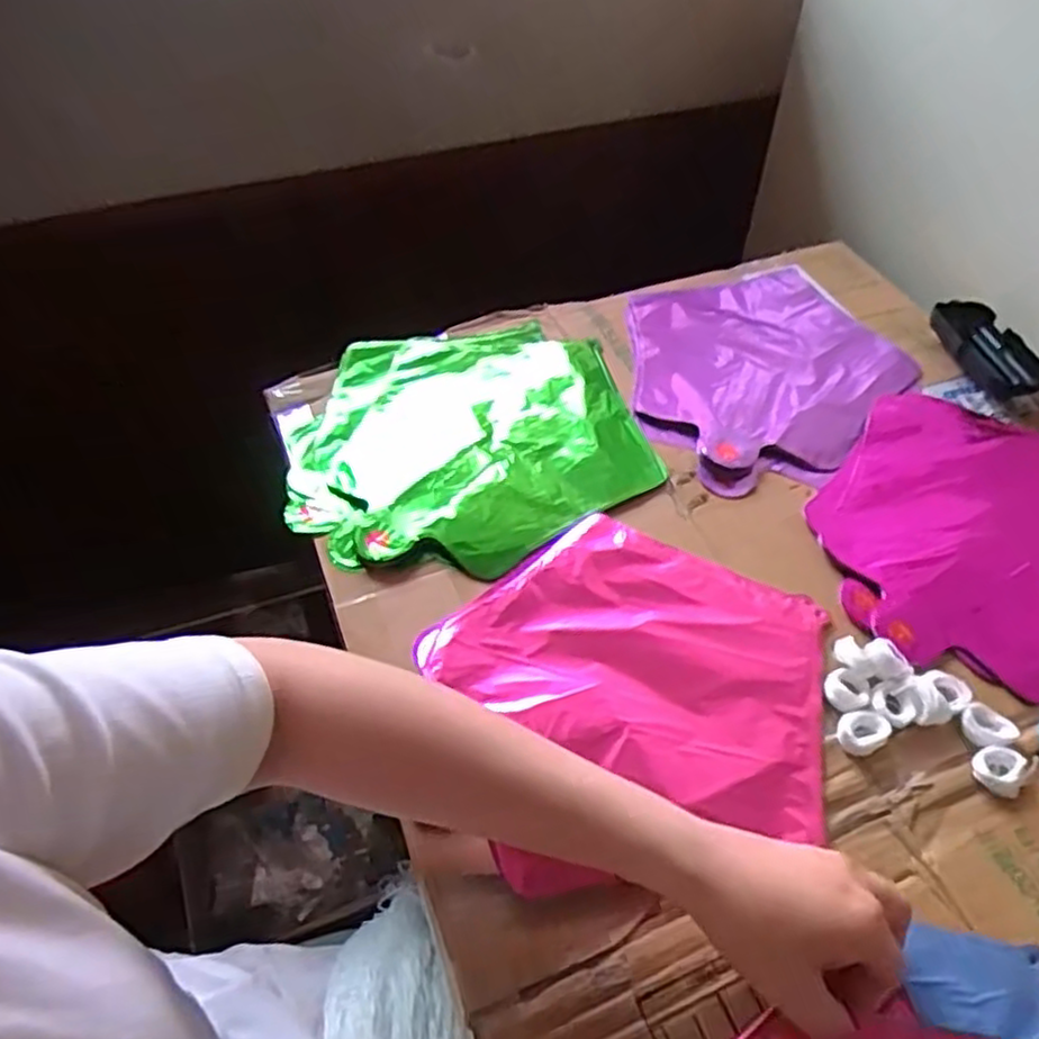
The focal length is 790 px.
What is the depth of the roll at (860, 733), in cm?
44.2
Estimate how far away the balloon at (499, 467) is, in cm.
58.2
